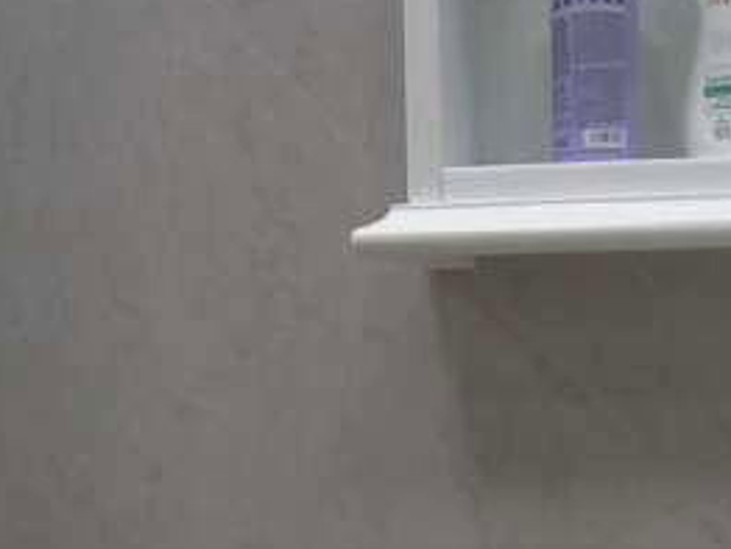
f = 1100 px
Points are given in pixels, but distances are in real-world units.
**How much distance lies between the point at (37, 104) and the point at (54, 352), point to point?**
Around 149 mm.

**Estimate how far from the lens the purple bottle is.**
Around 558 mm.

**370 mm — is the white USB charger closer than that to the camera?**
Not visible.

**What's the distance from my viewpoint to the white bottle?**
Around 535 mm.

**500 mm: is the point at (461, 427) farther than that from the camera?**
Yes.

